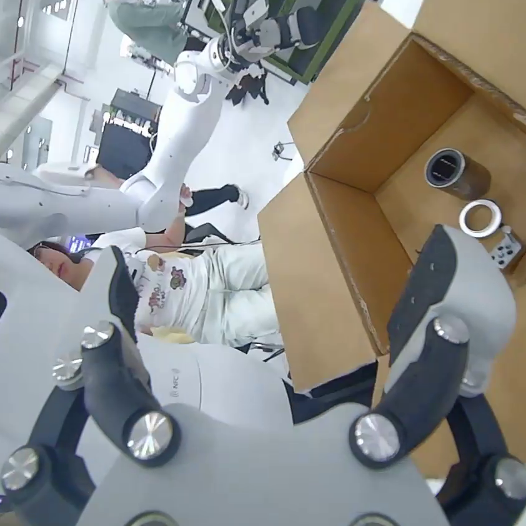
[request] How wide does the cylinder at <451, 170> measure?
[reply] around 0.049 meters
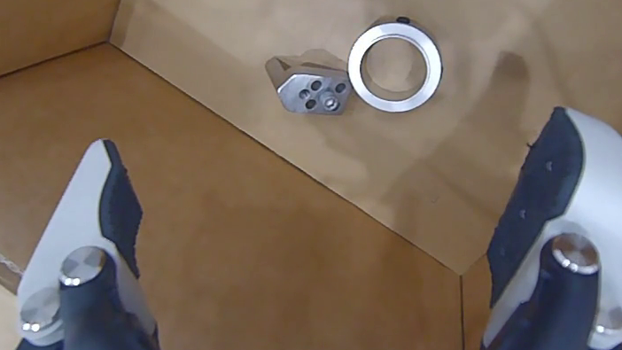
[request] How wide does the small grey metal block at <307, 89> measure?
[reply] around 0.029 meters
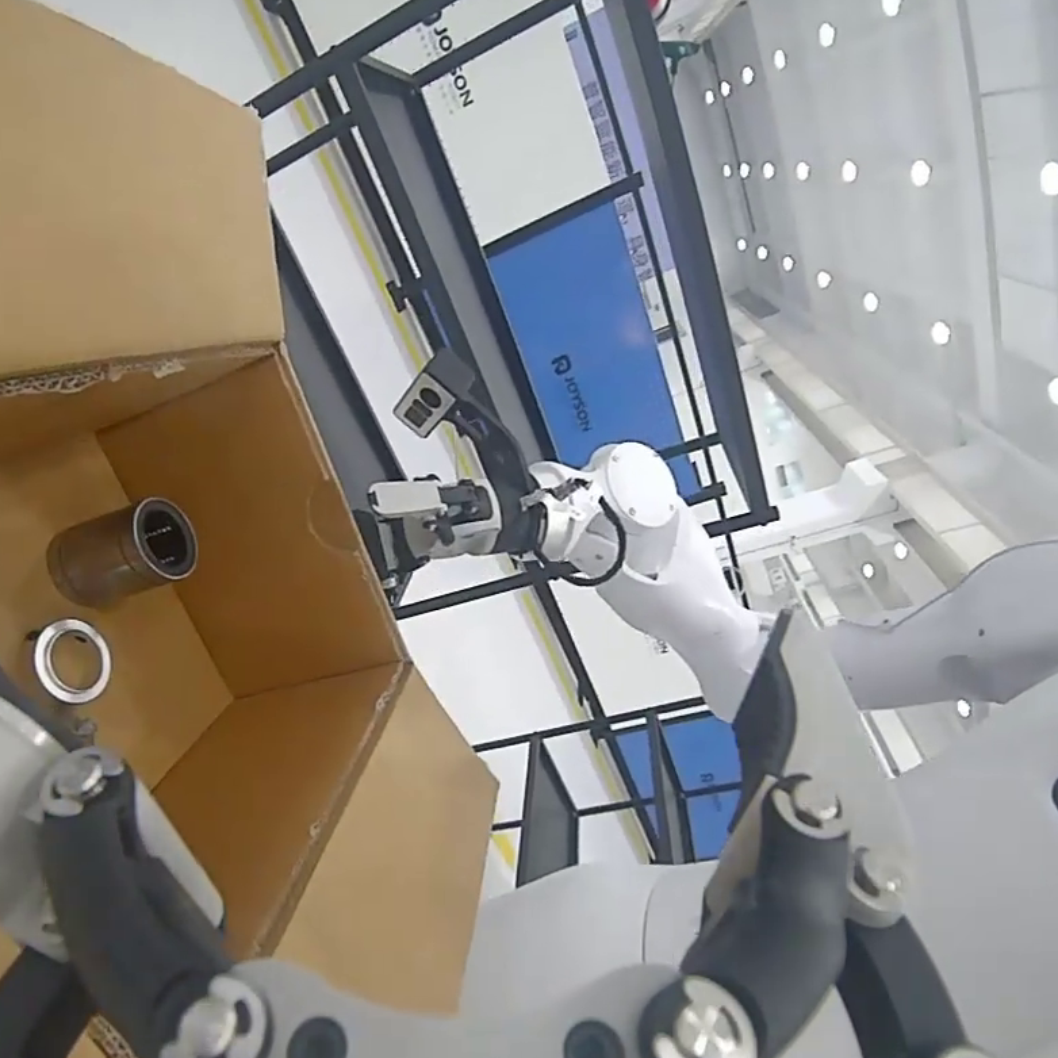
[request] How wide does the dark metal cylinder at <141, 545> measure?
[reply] around 0.048 meters
